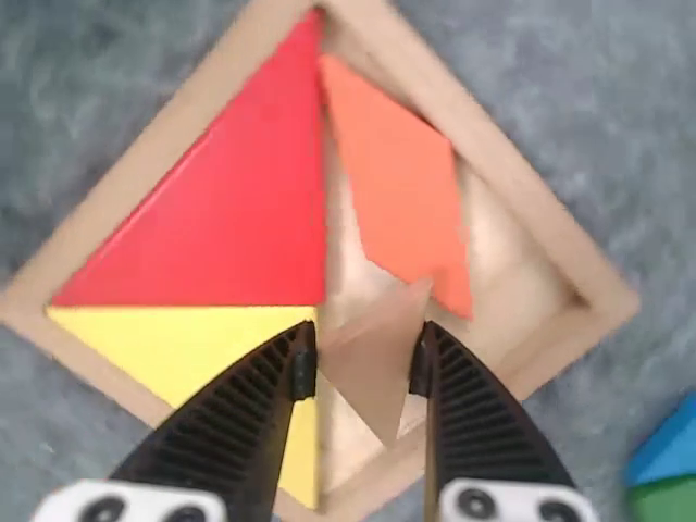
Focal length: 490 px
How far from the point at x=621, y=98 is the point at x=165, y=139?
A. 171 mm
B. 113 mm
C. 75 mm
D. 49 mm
B.
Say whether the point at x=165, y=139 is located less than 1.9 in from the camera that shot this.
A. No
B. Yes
A.
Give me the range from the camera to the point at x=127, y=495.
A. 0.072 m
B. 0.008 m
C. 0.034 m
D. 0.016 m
A.
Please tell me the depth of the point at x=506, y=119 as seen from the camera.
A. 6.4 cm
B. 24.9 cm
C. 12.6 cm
C.
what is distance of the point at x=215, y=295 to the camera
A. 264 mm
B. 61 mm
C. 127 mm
C.
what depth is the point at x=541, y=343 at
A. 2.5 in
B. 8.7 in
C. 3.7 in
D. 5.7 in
D.
